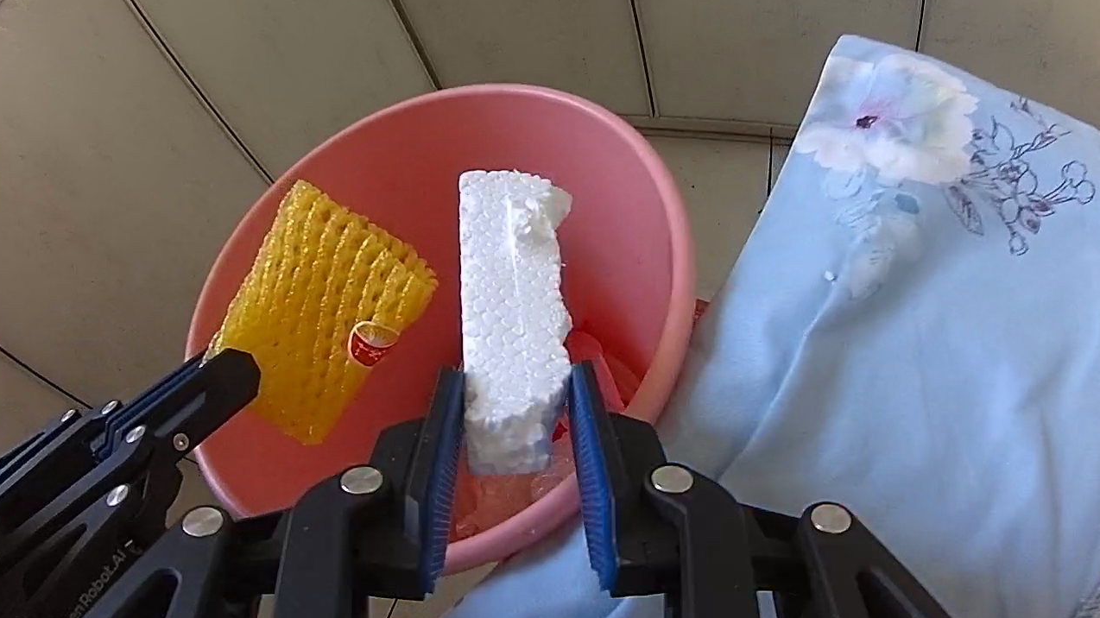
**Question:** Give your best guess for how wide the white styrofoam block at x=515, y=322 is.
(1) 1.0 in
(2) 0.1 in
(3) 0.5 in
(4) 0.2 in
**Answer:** (1) 1.0 in

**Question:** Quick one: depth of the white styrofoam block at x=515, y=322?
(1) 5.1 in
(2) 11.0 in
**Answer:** (1) 5.1 in

